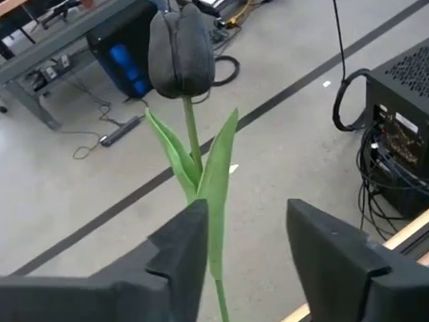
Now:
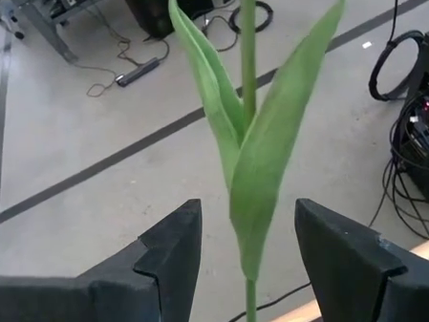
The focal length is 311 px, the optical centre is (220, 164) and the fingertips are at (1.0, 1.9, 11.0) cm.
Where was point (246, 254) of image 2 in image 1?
[214, 262]
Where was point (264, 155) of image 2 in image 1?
[211, 196]
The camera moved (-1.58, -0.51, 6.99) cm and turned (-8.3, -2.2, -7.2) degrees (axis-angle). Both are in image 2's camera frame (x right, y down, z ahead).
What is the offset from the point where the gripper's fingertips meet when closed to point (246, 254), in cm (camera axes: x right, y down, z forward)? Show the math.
Match in image 1: (214, 262)
Lens distortion: small
Corrected for the turn = (214, 262) rotated by (8.3, 2.2, 7.2) degrees = (217, 214)
Parallax in y = 214 - 254 = -40 px
Pixels from centre = 214 - 164 = 50 px
Depth = (focal length * move down - pixels from centre * move ahead) / parallax = (311 * (-0.51) - 50 * 6.99) / (-40) = (-158.61 - 349.5) / (-40) = -508.11 / (-40) = 12.7 cm
Right of the camera = (x - centre x) * depth / focal length = (246 - 220) * 12.7 / 311 = 1.1 cm
Down from the camera = (y - centre y) * depth / focal length = (254 - 164) * 12.7 / 311 = 3.7 cm
Offset = (right, down, depth) - fingertips = (1.1, 3.7, 12.7) - (1.0, 1.9, 11.0) = (0.1, 1.8, 1.7) cm
Between the fingers? no
